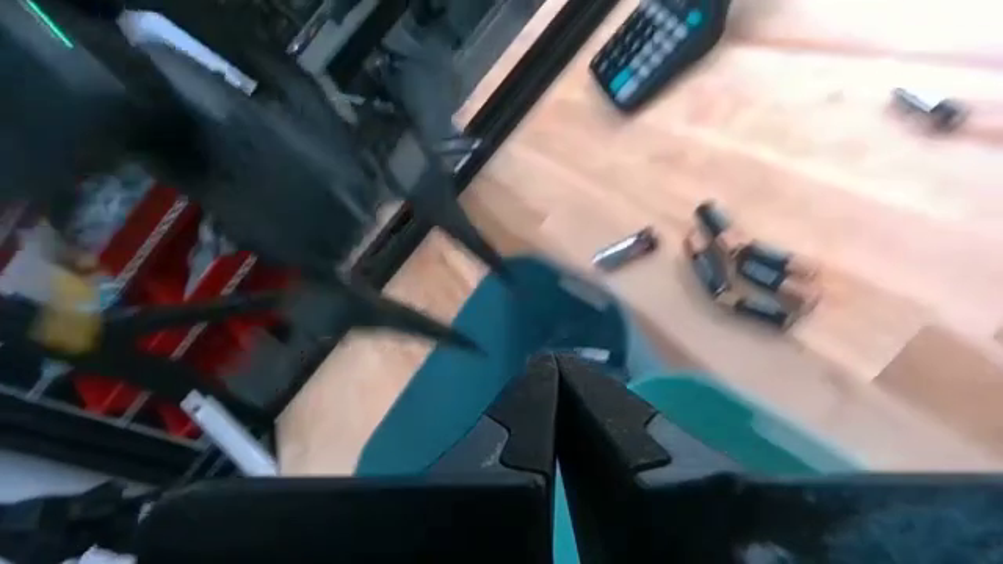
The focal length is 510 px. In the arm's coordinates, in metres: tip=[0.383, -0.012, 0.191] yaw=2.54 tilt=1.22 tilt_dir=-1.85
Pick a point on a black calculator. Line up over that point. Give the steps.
Black calculator: pixel (669, 32)
Going straight down, the gripper lands at: (836, 556)
Gap right in the picture ≈ 0.039 m, ignoring height (the point only appears left of the landing spot because of the viewpoint)
Gap up in the picture ≈ 0.408 m
Picture right, in the arm's axes = (cos(yaw), sin(yaw)) = (cos(2.54), sin(2.54)) = (-0.824, 0.566)
Picture up, in the arm's axes = (-sin(yaw), cos(yaw)) = (-0.566, -0.824)
Move = gap right × picture right + gap up × picture up = 0.039 × (-0.824, 0.566) + 0.408 × (-0.566, -0.824) = (-0.263, -0.314) m
Target = tip + move = (0.383, -0.012) + (-0.263, -0.314) = (0.120, -0.326) m
Distance to move = √((-0.263)² + (-0.314)²) = 0.410 m
Lined up to begin with (within 0.02 m)? 0.410 ≥ 0.02, so no
